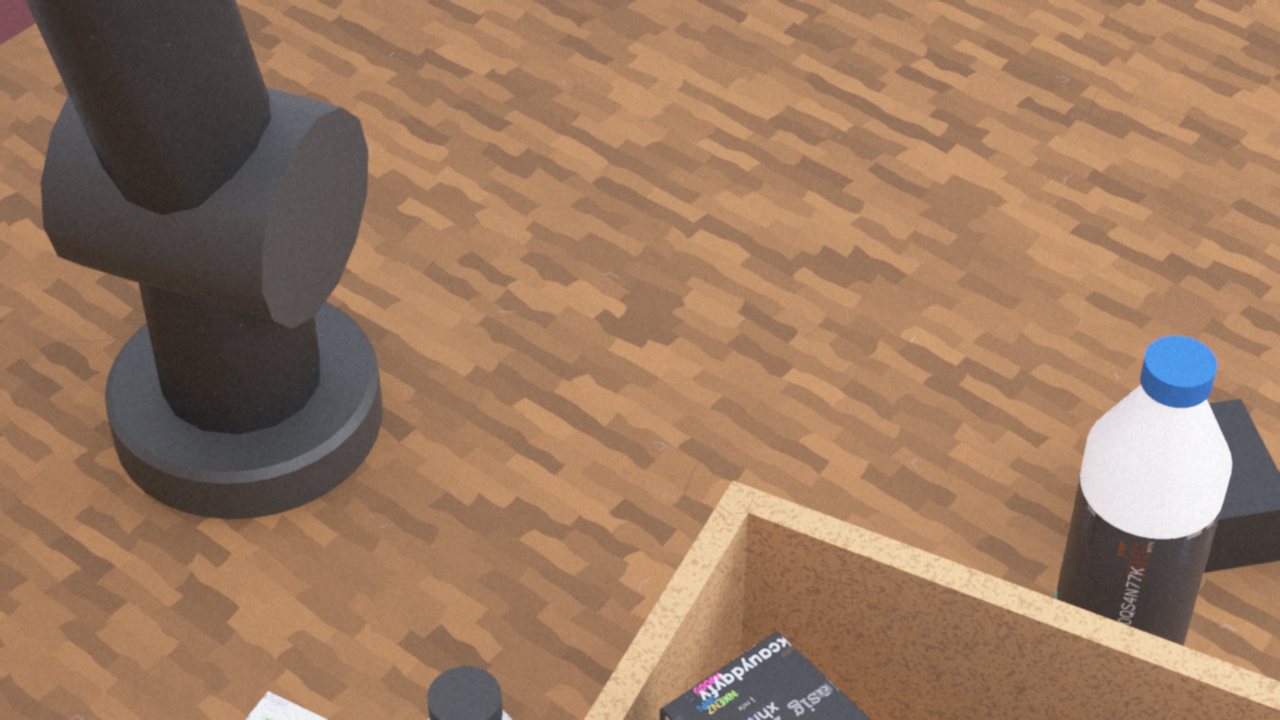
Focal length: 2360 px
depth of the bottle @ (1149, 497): 1004 millimeters.
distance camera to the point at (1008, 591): 991 millimeters.
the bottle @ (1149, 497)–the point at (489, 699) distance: 294 millimeters.
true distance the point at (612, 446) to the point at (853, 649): 211 millimeters.
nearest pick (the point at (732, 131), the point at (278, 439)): The point at (278, 439).
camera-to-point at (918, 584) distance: 1001 millimeters.
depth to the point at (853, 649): 1052 millimeters.
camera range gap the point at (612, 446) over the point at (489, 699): 263 millimeters.
